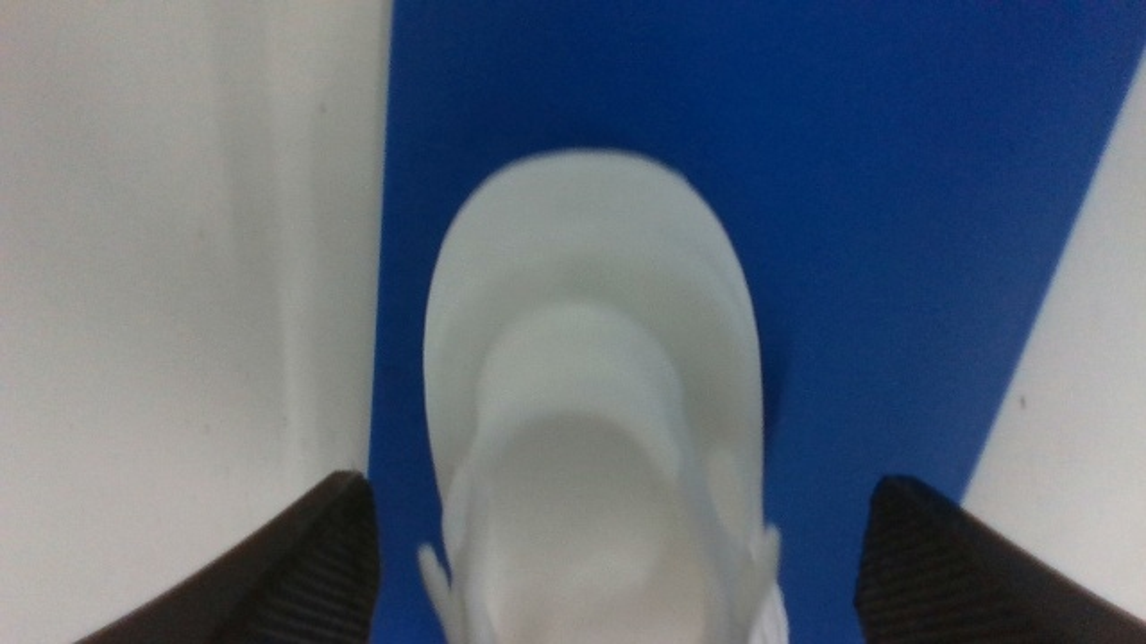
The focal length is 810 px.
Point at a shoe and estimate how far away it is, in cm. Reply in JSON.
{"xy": [600, 412], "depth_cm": 13.0}
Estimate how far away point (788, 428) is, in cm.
14.5
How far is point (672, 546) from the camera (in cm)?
13.5
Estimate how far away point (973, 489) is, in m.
0.145
